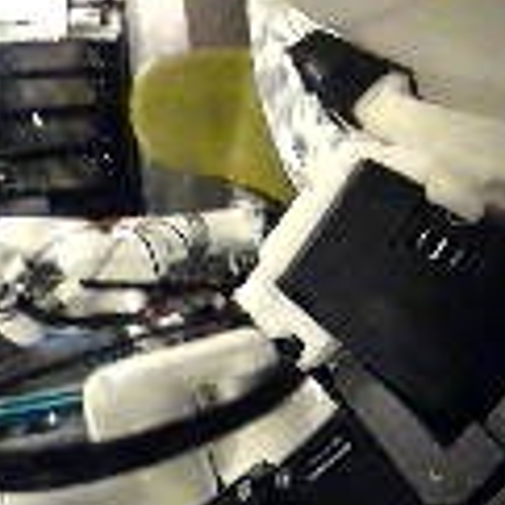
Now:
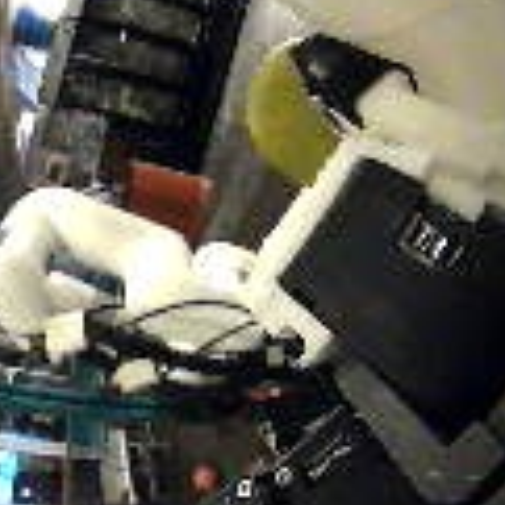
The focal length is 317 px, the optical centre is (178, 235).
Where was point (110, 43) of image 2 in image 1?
[25, 129]
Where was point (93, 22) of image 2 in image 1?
[3, 115]
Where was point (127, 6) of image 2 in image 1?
[28, 90]
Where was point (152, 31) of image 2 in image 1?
[57, 106]
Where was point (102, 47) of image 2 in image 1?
[19, 135]
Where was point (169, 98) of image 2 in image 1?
[92, 160]
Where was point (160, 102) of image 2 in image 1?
[86, 166]
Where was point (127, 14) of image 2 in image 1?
[30, 98]
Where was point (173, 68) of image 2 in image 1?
[86, 132]
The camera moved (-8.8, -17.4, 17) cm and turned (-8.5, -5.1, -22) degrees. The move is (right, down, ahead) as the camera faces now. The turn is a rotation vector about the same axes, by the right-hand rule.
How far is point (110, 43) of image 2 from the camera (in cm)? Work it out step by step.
In image 1: (25, 129)
Lens distortion: too large to triangulate
Depth ≈ 313.1 cm
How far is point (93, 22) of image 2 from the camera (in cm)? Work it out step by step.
In image 1: (3, 115)
Lens distortion: too large to triangulate
Depth ≈ 299.0 cm
